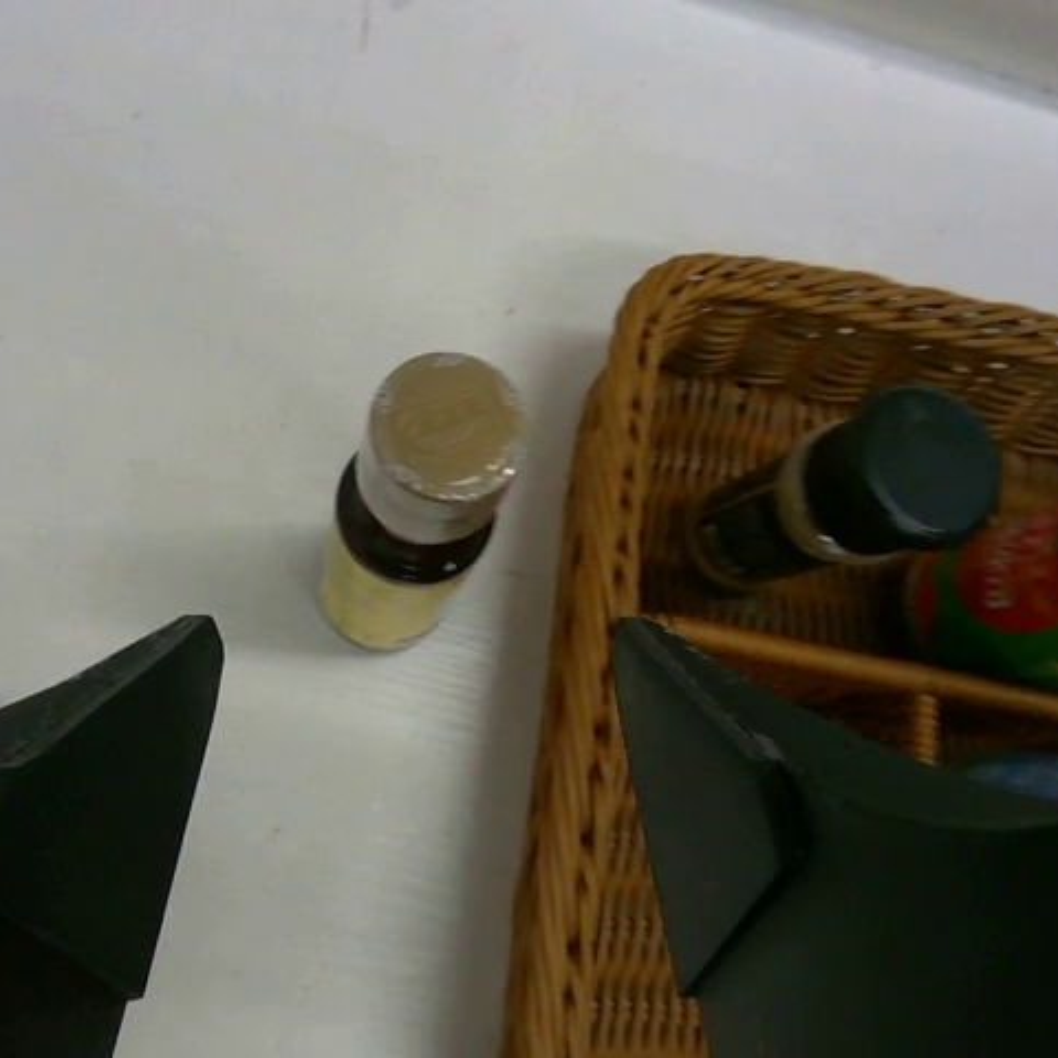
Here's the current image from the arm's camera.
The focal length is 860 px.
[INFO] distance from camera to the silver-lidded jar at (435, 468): 15 centimeters.
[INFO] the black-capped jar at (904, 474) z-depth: 20 centimeters.
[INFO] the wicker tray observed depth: 31 centimeters.
